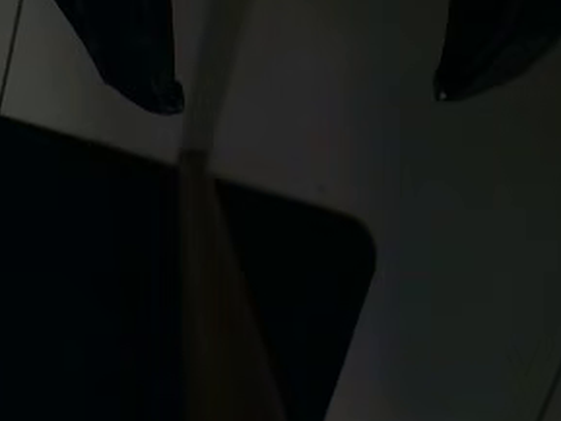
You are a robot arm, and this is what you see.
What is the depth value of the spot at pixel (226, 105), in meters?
Around 0.718 meters.
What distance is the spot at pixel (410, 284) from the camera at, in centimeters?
Around 76.7 centimeters.
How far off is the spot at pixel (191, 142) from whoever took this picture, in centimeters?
Around 73.0 centimeters.
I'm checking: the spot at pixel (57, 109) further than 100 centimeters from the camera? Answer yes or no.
No.
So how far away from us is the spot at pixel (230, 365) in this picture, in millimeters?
Around 391 millimeters.
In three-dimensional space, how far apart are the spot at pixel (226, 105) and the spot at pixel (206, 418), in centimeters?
Around 41.3 centimeters.
